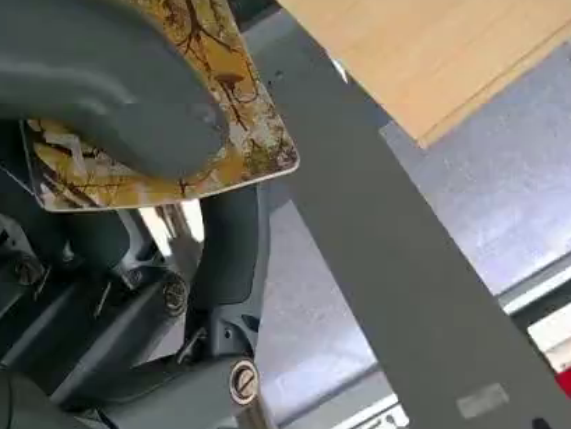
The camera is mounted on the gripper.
**Question:** Can you tell how much farther the camera is from the spot at column 496, row 211 than from the spot at column 328, row 76?
[A] 7 feet
[B] 3 feet
**Answer:** [B] 3 feet

**Question:** Can you tell how much farther the camera is from the spot at column 291, row 287 than from the spot at column 352, row 271?
[A] 2 feet
[B] 3 feet
[C] 4 feet
[D] 6 feet
**Answer:** [C] 4 feet

**Question:** Can you tell how much farther the camera is from the spot at column 515, row 262 than from the spot at column 437, row 256?
[A] 18 feet
[B] 3 feet
[C] 10 feet
[D] 6 feet
**Answer:** [D] 6 feet

